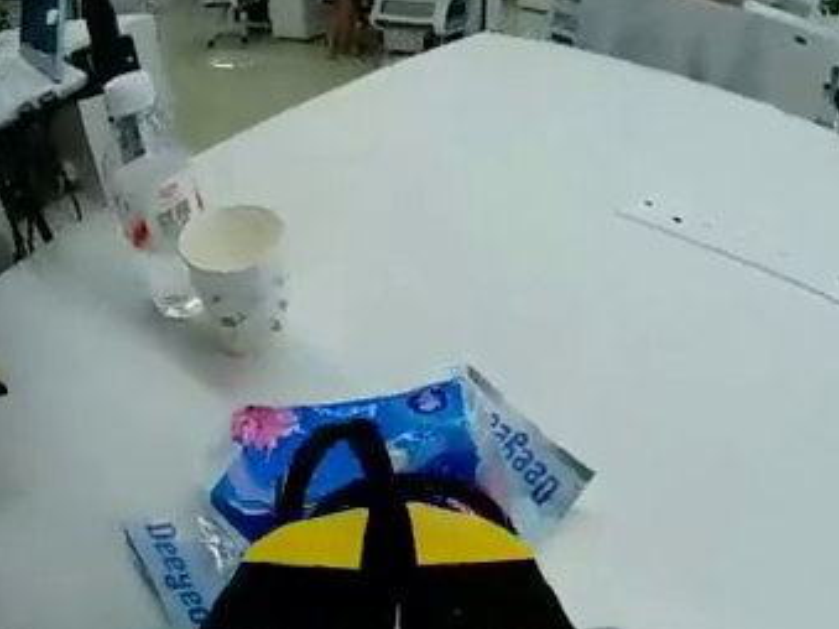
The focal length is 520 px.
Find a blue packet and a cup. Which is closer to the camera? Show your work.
Blue packet: pixel (424, 424), depth ≈ 23.9 cm
Cup: pixel (231, 246), depth ≈ 33.4 cm
Compare the depths: 23.9 < 33.4
Closer to the camera: blue packet
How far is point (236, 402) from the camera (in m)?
0.309
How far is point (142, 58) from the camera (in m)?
1.732
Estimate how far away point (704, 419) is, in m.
0.272
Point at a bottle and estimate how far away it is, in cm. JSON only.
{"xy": [154, 191], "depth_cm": 30.4}
